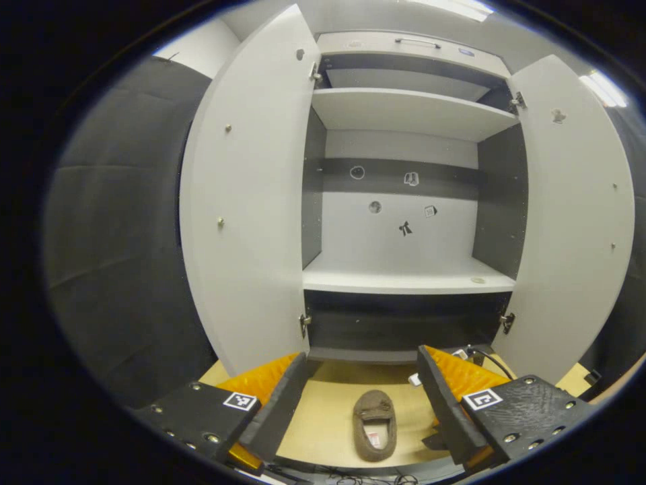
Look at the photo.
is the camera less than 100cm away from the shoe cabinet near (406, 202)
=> Yes.
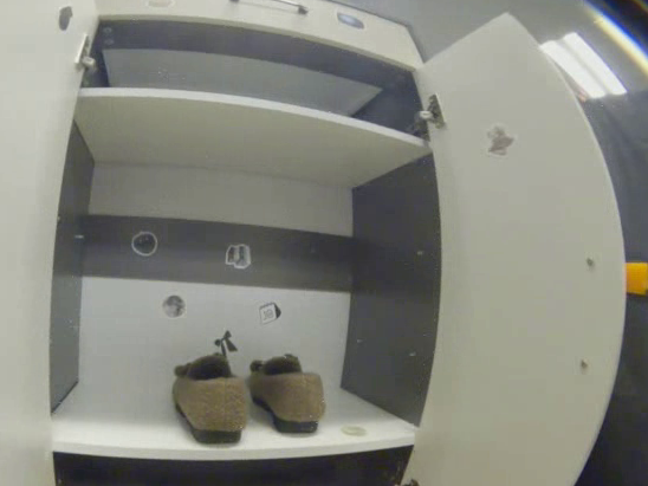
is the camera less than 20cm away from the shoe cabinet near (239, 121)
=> No.
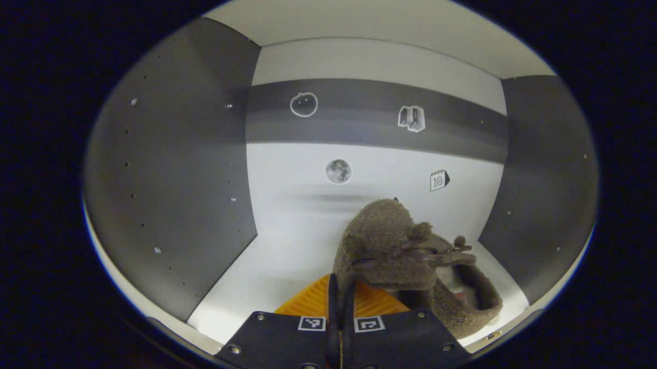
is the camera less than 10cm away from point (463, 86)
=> No.
